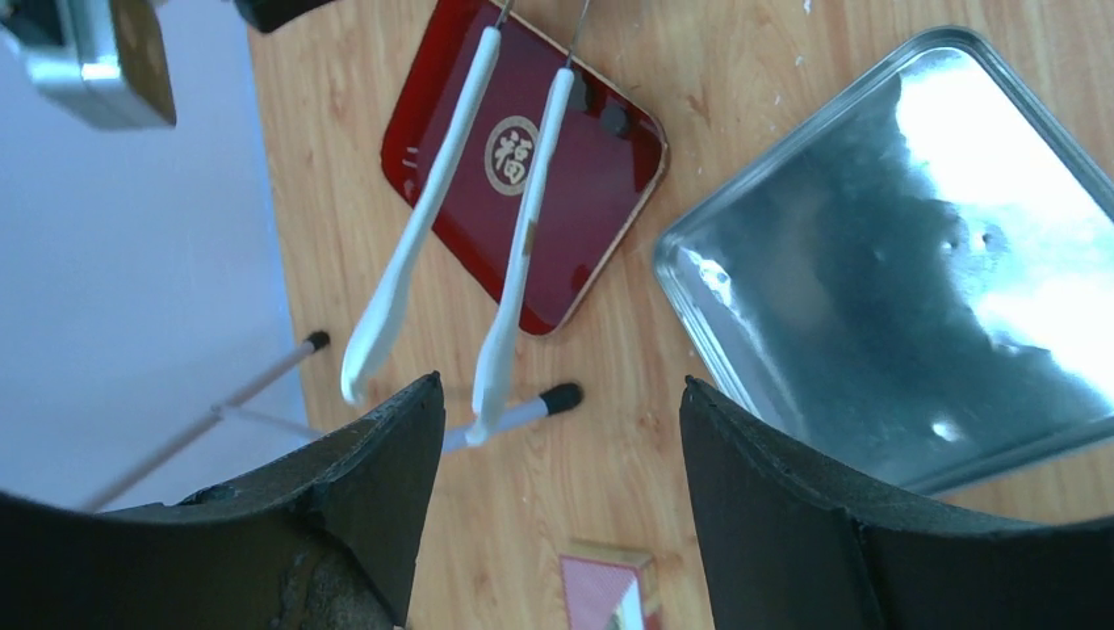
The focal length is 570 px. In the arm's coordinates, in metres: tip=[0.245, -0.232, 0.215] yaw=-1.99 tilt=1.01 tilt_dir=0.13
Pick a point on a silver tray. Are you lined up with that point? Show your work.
Silver tray: pixel (887, 272)
Spot straight below the gripper: (798, 332)
Error right in the picture ≈ 0.040 m
Error up in the picture ≈ 0.032 m
Picture right, in the arm's axes = (cos(yaw), sin(yaw)) = (cos(-1.99), sin(-1.99)) = (-0.407, -0.913)
Picture up, in the arm's axes = (-sin(yaw), cos(yaw)) = (0.913, -0.407)
Move = error right × picture right + error up × picture up = 0.040 × (-0.407, -0.913) + 0.032 × (0.913, -0.407) = (0.013, -0.050) m
New position = tip + move = (0.245, -0.232) + (0.013, -0.050) = (0.258, -0.282) m
Distance to move = √(0.013² + (-0.050)²) = 0.052 m
Lined up (within 0.02 m)? 0.052 ≥ 0.02, so no
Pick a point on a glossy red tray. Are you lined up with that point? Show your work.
Glossy red tray: pixel (608, 167)
Spot straight below the gripper: (798, 332)
Error right in the picture ≈ -0.120 m
Error up in the picture ≈ 0.098 m
Picture right, in the arm's axes = (cos(yaw), sin(yaw)) = (cos(-1.99), sin(-1.99)) = (-0.407, -0.913)
Picture up, in the arm's axes = (-sin(yaw), cos(yaw)) = (0.913, -0.407)
Move = error right × picture right + error up × picture up = -0.120 × (-0.407, -0.913) + 0.098 × (0.913, -0.407) = (0.138, 0.070) m
New position = tip + move = (0.245, -0.232) + (0.138, 0.070) = (0.383, -0.162) m
Distance to move = √(0.138² + 0.070²) = 0.155 m
Lined up (within 0.02 m)? 0.155 ≥ 0.02, so no
